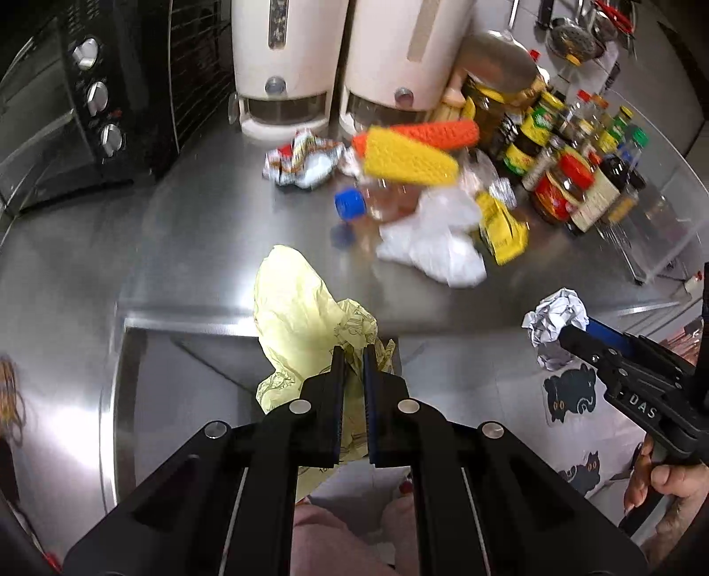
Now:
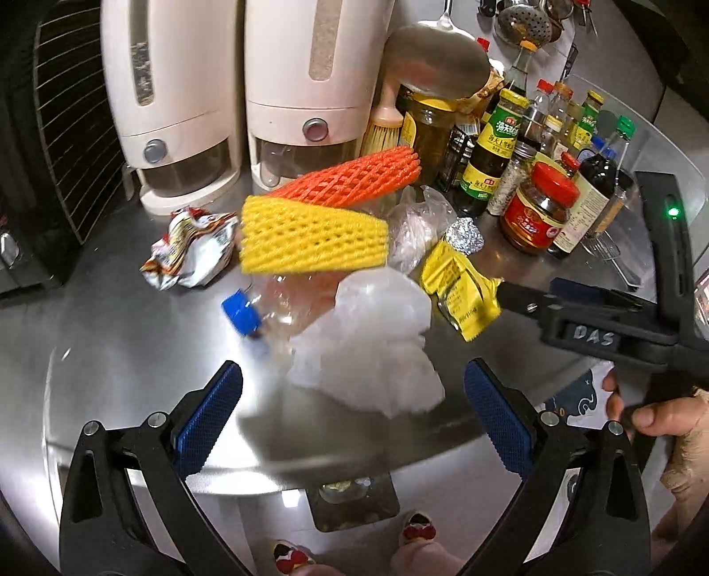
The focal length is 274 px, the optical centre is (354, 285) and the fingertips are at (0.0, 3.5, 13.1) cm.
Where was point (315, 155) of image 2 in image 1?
[392, 117]
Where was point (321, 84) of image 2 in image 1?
[413, 65]
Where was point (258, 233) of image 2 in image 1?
[381, 150]
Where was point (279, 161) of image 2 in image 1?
[371, 115]
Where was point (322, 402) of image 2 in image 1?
[399, 272]
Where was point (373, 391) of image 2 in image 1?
[442, 264]
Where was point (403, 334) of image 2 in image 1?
[464, 229]
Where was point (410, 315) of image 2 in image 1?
[469, 218]
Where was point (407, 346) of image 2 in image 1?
[465, 238]
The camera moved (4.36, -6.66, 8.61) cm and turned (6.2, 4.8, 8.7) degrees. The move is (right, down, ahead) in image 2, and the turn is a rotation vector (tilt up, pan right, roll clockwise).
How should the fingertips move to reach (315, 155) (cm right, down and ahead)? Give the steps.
Same point in image 1: (392, 117)
Lens distortion: too large to triangulate
Depth ≈ 28.9 cm
Right of the camera ≈ -4.6 cm
Down from the camera ≈ -15.0 cm
Offset = (right, down, depth) - fingertips = (-4.6, -15.0, 28.9) - (0.0, 3.5, 13.1) = (-4.6, -18.5, 15.8) cm
If I closed now, would that point be between the fingertips? no
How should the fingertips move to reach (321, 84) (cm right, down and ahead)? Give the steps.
Same point in image 1: (413, 65)
Lens distortion: too large to triangulate
Depth ≈ 20.7 cm
Right of the camera ≈ -3.2 cm
Down from the camera ≈ -19.1 cm
Offset = (right, down, depth) - fingertips = (-3.2, -19.1, 20.7) - (0.0, 3.5, 13.1) = (-3.2, -22.6, 7.6) cm
If I closed now, would that point be between the fingertips? no
